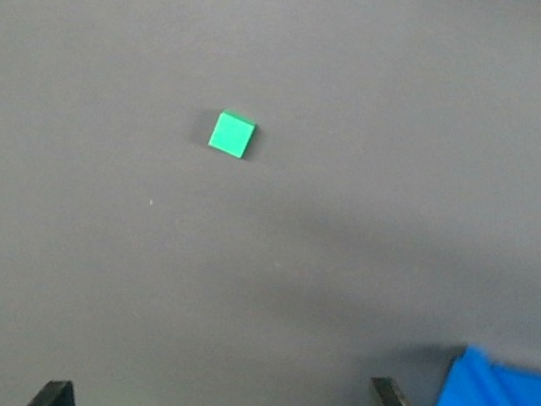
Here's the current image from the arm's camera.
further back: the spot at pixel (253, 0) or the spot at pixel (491, 313) = spot at pixel (491, 313)
Distance (the spot at pixel (491, 313), the spot at pixel (429, 8)) (inches) = 14
the spot at pixel (429, 8) observed depth (inches) = 19
the spot at pixel (33, 71) depth estimate (inches) = 21
